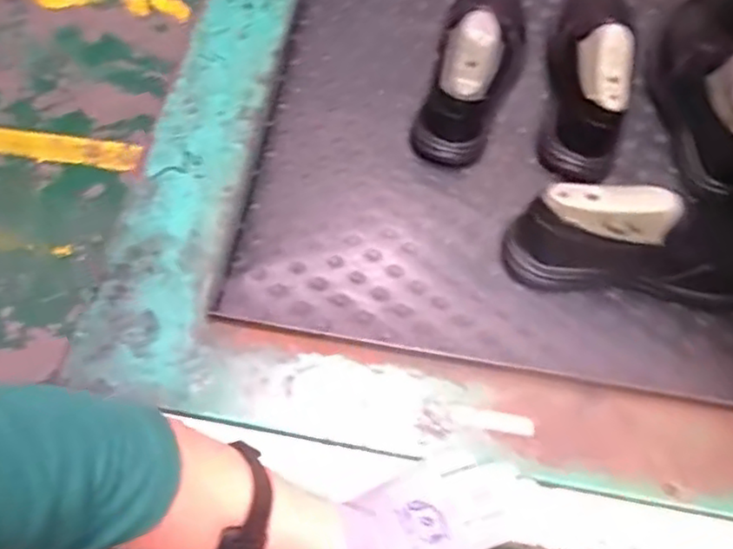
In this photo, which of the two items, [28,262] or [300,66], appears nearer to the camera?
[300,66]

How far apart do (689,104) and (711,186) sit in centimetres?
11.2

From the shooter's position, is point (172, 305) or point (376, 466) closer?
point (376, 466)

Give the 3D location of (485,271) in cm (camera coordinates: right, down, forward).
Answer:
(12.3, -0.4, 72.2)

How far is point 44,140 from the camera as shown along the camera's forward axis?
2.008 m

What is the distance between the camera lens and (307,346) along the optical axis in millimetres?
639

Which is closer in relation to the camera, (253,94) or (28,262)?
(253,94)

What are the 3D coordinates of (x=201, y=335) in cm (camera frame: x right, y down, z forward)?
(-15.8, 5.8, 63.8)

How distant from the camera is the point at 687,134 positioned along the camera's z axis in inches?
31.69

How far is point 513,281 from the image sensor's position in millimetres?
716

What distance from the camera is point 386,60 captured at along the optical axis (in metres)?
0.869

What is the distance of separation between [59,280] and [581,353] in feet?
4.846

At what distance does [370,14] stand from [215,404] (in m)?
0.572

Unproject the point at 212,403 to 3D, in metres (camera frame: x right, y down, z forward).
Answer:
(-0.142, 0.118, 0.609)

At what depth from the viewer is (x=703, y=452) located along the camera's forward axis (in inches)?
25.46

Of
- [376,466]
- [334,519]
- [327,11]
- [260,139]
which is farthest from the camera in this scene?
[327,11]

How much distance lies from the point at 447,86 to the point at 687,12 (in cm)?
34.9

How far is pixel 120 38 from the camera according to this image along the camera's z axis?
7.236 feet

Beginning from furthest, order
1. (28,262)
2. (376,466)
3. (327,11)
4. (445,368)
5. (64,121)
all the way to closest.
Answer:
(64,121) > (28,262) > (327,11) > (445,368) > (376,466)

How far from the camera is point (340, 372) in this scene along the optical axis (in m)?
0.627

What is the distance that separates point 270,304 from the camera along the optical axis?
67.5cm

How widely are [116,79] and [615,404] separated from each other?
1.971 metres

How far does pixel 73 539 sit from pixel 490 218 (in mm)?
551
